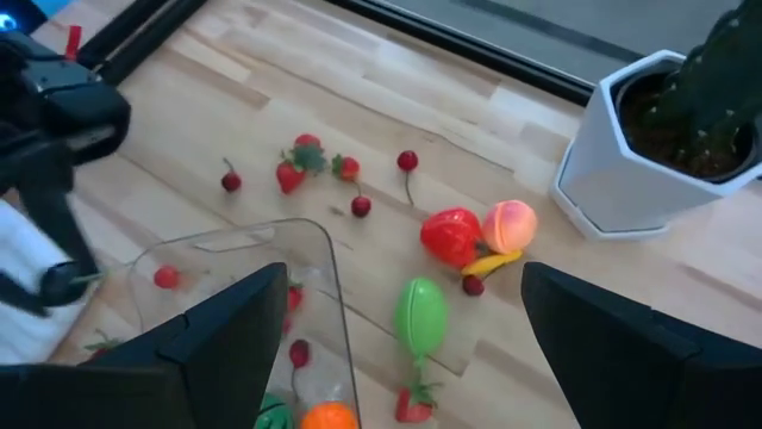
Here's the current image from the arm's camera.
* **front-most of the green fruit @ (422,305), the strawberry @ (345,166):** green fruit
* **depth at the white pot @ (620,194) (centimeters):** 34.1
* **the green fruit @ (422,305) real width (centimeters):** 4.8
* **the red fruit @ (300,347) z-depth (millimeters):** 372
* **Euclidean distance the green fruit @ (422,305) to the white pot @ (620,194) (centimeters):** 20.2
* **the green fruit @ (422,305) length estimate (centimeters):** 7.1
